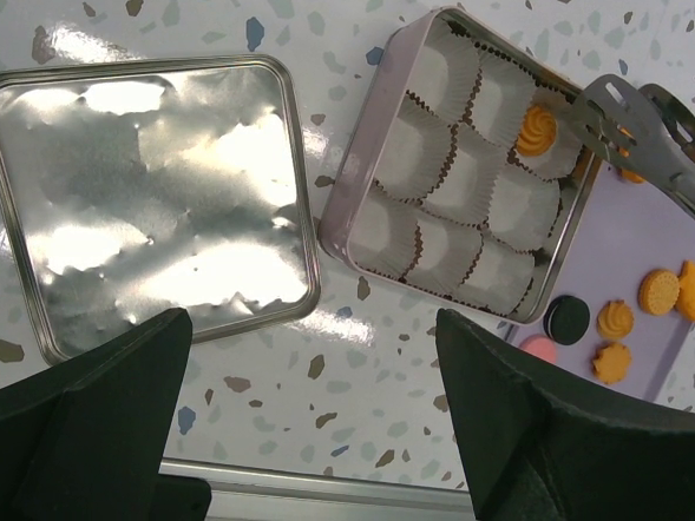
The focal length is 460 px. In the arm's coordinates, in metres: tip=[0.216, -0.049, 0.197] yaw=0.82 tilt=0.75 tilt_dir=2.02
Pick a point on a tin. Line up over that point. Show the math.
Tin: pixel (341, 231)
Where the gripper would land: (235, 239)
Offset right in the image ~ 0.065 m
Offset up in the image ~ 0.008 m
Image right, in the arm's axes = (cos(yaw), sin(yaw)) = (cos(0.82), sin(0.82)) = (0.682, 0.731)
Image up, in the arm's axes = (-sin(yaw), cos(yaw)) = (-0.731, 0.682)
Move = offset right * image right + offset up * image up = 0.065 * (0.682, 0.731) + 0.008 * (-0.731, 0.682) = (0.038, 0.053) m
New position = tip + move = (0.216, -0.049) + (0.038, 0.053) = (0.254, 0.004) m
Distance to move = sqrt(0.038**2 + 0.053**2) = 0.065 m
Lined up already (within 0.02 m)? 0.065 >= 0.02, so no
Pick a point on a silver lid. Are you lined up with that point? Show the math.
Silver lid: pixel (141, 192)
Where the gripper would land: (235, 239)
Offset right in the image ~ -0.060 m
Offset up in the image ~ 0.033 m
Image right, in the arm's axes = (cos(yaw), sin(yaw)) = (cos(0.82), sin(0.82)) = (0.682, 0.731)
Image up, in the arm's axes = (-sin(yaw), cos(yaw)) = (-0.731, 0.682)
Move = offset right * image right + offset up * image up = -0.060 * (0.682, 0.731) + 0.033 * (-0.731, 0.682) = (-0.065, -0.021) m
New position = tip + move = (0.216, -0.049) + (-0.065, -0.021) = (0.151, -0.070) m
Distance to move = sqrt((-0.065)**2 + (-0.021)**2) = 0.068 m
Lined up (within 0.02 m)? 0.068 >= 0.02, so no
